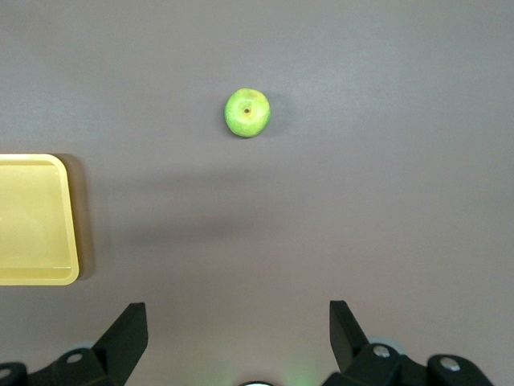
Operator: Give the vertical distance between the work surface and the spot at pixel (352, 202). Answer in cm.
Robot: 0.0 centimeters
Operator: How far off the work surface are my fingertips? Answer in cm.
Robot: 44.4 centimeters
